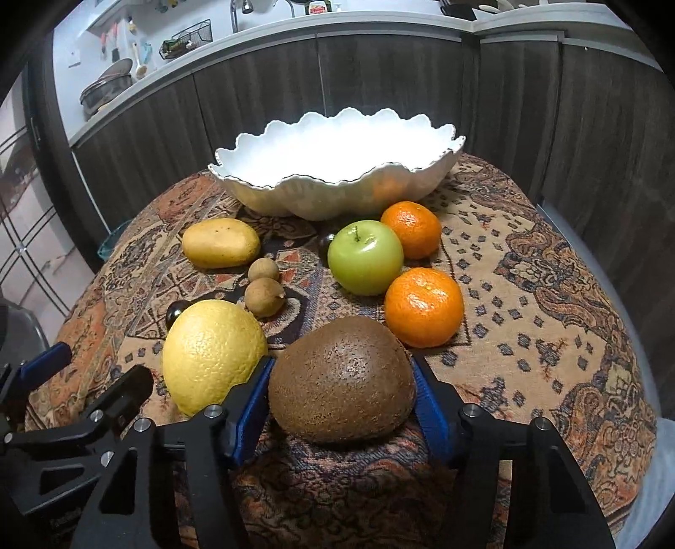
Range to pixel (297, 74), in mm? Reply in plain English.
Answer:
Looks like 534 mm.
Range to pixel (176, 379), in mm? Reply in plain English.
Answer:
Looks like 94 mm.
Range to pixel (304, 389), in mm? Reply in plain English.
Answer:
Looks like 85 mm.
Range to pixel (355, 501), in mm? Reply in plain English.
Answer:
Looks like 90 mm.
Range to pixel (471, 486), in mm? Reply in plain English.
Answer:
Looks like 44 mm.
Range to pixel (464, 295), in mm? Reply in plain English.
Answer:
Looks like 164 mm.
